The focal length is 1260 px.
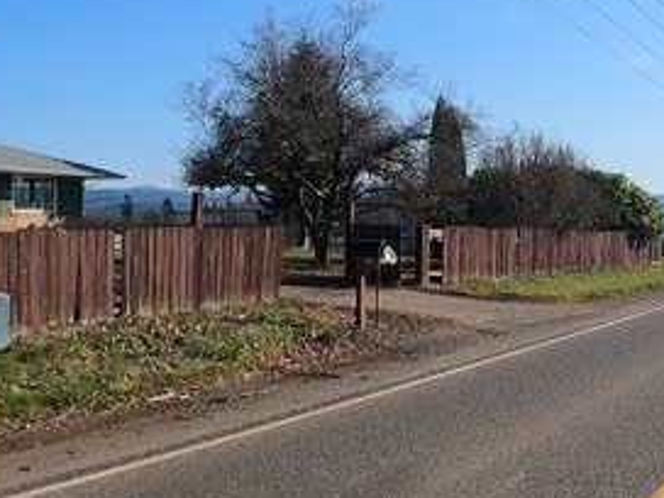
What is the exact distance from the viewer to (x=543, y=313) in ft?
86.3

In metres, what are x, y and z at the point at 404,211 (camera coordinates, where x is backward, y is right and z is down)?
(-39.90, 2.29, -1.20)

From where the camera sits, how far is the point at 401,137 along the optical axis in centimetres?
3603

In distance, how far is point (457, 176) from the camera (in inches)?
1736

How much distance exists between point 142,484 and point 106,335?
7.96 metres

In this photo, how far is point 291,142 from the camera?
3532cm

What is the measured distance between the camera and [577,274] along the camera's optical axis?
142ft

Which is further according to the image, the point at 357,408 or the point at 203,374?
the point at 203,374

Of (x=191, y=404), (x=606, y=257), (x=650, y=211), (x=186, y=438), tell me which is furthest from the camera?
(x=650, y=211)

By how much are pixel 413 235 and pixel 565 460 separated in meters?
25.8

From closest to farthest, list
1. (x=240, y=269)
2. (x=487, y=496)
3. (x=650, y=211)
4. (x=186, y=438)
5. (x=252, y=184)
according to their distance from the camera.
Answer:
(x=487, y=496) → (x=186, y=438) → (x=240, y=269) → (x=252, y=184) → (x=650, y=211)

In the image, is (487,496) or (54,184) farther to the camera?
(54,184)

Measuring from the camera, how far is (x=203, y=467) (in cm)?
910

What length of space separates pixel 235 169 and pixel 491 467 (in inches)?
1156

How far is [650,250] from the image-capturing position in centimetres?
5844

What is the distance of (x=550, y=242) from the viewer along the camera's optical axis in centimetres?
4261

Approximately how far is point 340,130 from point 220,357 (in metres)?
20.0

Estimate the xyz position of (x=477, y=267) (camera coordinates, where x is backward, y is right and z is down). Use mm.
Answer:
(-35233, 4090, 515)

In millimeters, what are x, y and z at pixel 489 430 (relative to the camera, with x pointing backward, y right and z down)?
(-10507, 1323, 1531)

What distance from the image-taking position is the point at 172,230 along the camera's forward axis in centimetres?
1972

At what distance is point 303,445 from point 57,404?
10.9 ft

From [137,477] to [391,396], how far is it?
444cm

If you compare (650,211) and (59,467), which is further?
(650,211)
